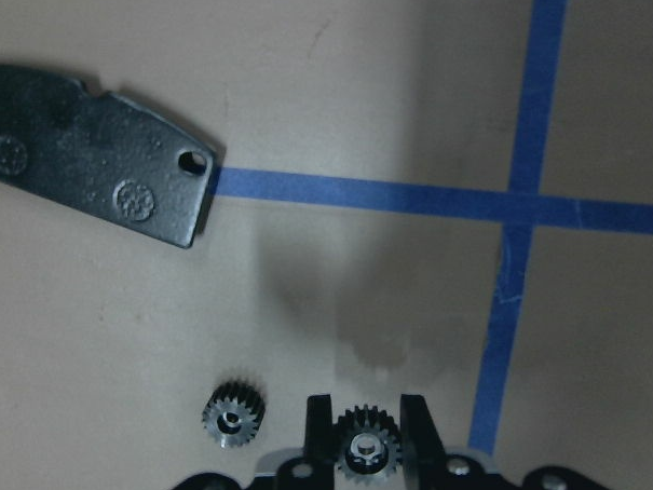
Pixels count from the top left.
Estimate how far from the lens the spot at pixel <45, 308> is. Give it in centimetres.
=> Close to 19.0 centimetres.
Estimate how far from the lens the spot at pixel <260, 349> is. Give it in centimetres.
=> Close to 18.7 centimetres.
Estimate how far from the lens the spot at pixel <288, 426> is. Give it in centimetres.
=> Close to 19.4 centimetres.
Estimate how far from the lens the spot at pixel <542, 75> is. Give it in centimetres.
=> Close to 15.6 centimetres.
Estimate how far from the lens the spot at pixel <227, 329> is. Give it in centimetres.
=> Close to 18.6 centimetres.
Estimate how far from the lens the spot at pixel <417, 90> is. Give it in centimetres.
=> Close to 16.0 centimetres.
